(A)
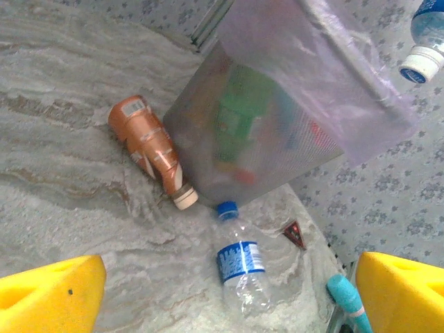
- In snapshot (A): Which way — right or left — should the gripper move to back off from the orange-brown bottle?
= right
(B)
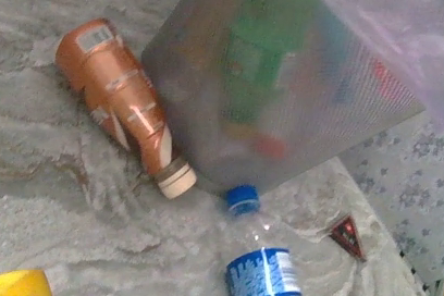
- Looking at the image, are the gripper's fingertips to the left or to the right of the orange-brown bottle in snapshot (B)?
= right
